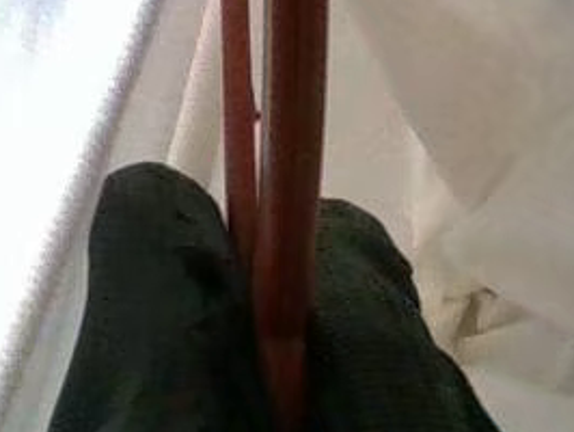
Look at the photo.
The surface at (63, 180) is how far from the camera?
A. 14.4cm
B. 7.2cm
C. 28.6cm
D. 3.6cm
B
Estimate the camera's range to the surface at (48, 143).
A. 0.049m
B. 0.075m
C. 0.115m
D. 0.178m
B
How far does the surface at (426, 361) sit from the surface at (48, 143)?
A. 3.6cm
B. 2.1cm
A
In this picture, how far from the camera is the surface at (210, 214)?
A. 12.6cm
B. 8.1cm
B
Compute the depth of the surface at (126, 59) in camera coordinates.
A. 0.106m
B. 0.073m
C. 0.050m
B
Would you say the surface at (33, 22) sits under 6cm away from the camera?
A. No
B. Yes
A
